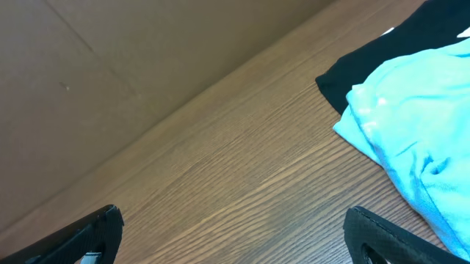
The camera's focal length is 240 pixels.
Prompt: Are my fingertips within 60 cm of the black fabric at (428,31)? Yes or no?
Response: yes

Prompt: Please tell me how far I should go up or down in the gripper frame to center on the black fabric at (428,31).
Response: 6.0 cm up

